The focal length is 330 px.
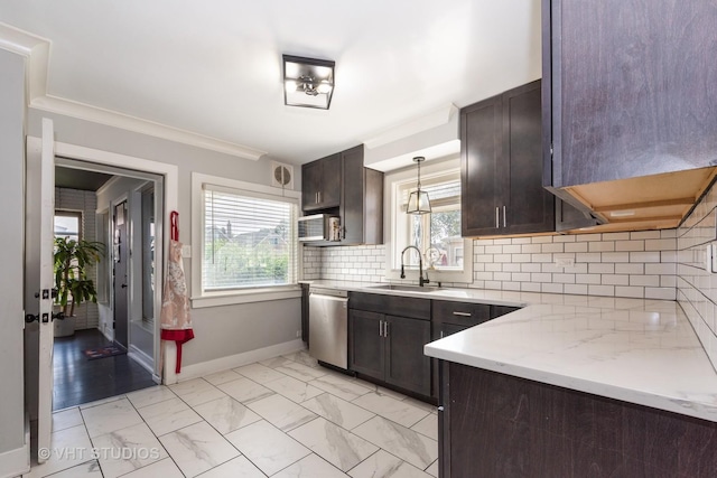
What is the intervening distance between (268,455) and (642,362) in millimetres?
1995

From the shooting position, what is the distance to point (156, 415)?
2.51 meters

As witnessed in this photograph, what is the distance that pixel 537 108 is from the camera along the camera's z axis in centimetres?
226

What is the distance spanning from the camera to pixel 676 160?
0.69m

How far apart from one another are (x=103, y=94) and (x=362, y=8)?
6.91 feet

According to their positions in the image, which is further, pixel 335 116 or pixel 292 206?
pixel 292 206

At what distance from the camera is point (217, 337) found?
11.4 feet

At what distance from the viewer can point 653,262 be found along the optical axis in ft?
6.91

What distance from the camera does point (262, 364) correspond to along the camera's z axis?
12.0 feet

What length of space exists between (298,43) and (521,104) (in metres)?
1.60

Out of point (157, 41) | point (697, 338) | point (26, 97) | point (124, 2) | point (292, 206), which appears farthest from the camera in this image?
point (292, 206)

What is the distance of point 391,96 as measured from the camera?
249 centimetres

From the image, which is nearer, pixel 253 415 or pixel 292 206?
pixel 253 415

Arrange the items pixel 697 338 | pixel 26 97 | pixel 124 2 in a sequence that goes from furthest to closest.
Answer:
pixel 26 97, pixel 124 2, pixel 697 338

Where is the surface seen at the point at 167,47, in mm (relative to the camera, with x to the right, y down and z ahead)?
(-1115, -1119, 1908)

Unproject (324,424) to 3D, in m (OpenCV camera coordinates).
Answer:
(-0.24, 1.33, 2.34)

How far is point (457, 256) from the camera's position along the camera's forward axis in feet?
10.4

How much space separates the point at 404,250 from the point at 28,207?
3.04 m

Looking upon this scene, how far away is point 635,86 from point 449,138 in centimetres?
209

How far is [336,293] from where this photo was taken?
338 centimetres

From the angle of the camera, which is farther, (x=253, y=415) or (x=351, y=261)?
(x=351, y=261)

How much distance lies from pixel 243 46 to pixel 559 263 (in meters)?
2.60

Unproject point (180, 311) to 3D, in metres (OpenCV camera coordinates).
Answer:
(-1.72, 0.70, 3.16)
